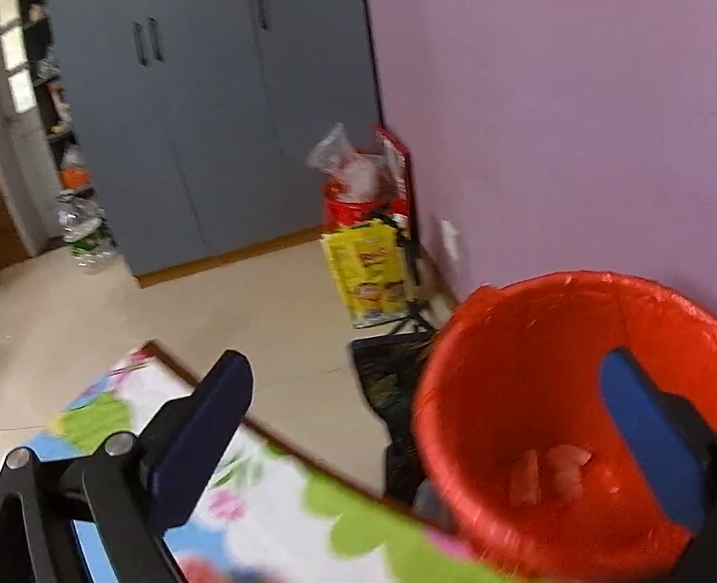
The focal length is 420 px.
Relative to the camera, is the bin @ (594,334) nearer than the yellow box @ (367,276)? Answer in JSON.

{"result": true}

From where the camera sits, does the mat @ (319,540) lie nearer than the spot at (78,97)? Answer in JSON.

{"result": true}

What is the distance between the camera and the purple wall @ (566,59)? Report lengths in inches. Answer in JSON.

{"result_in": 15.2}

